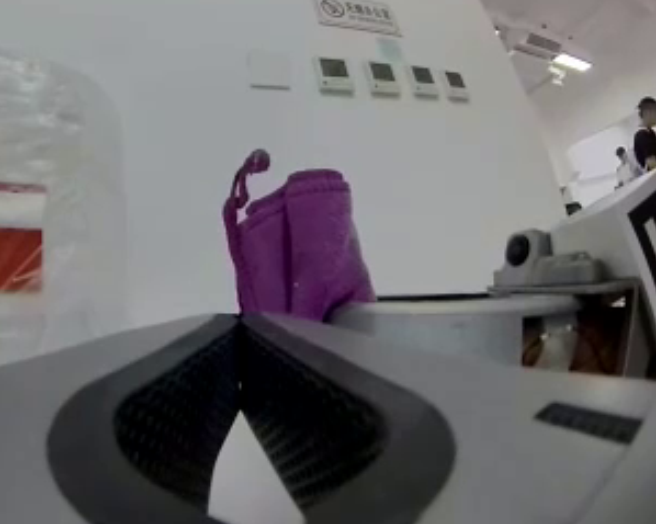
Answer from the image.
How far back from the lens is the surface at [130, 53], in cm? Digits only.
45.9

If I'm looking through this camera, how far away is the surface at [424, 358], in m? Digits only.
0.088

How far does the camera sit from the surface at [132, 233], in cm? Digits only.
47.2

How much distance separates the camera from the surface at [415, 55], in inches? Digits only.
31.5

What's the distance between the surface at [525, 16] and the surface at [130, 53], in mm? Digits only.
4719

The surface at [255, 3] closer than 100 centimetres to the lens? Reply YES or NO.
YES

